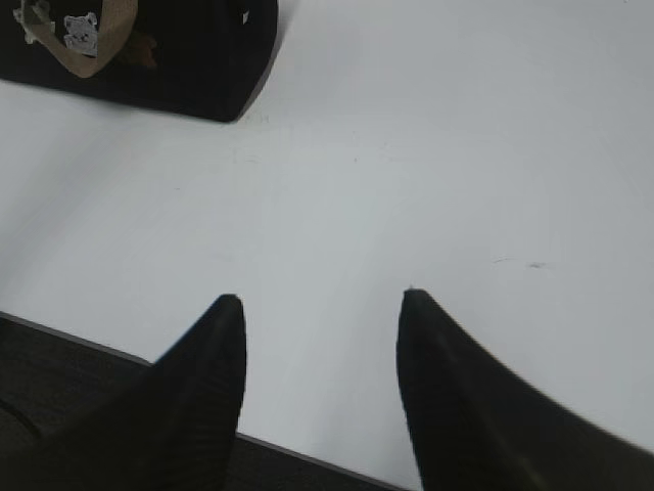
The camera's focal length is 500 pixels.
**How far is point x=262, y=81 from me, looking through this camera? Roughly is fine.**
Point x=262, y=81 sits about 19 inches away.

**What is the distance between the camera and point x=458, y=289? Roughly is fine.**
Approximately 15 inches.

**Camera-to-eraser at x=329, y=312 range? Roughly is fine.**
There isn't an eraser in this view.

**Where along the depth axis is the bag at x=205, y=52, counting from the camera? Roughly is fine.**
It's about 16 inches away.

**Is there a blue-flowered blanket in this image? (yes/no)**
No

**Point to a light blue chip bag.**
I can't answer that: there isn't a light blue chip bag in the photo.

